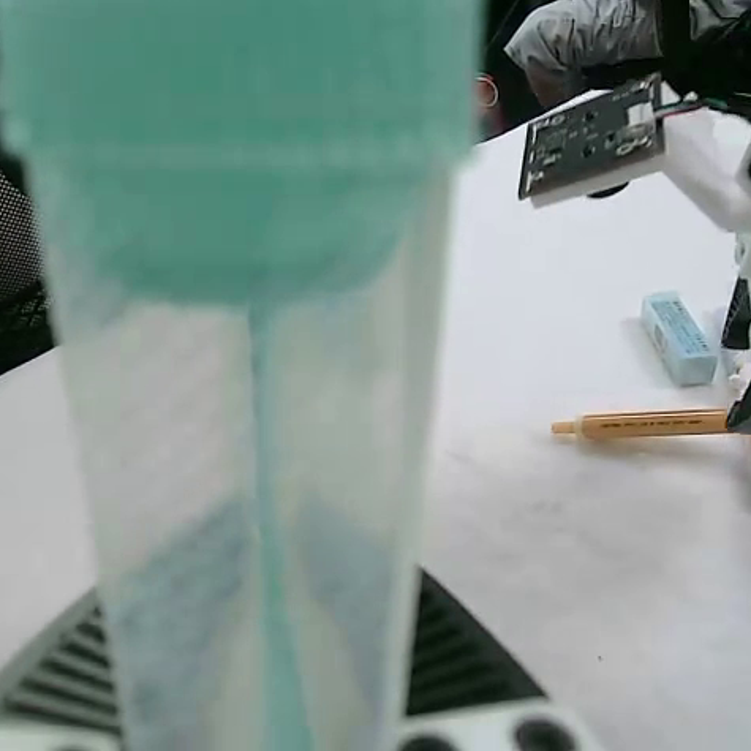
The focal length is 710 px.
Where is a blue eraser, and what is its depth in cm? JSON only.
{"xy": [685, 351], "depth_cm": 34.0}
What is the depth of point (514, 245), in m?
0.461
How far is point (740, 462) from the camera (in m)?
0.290
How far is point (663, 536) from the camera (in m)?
0.267
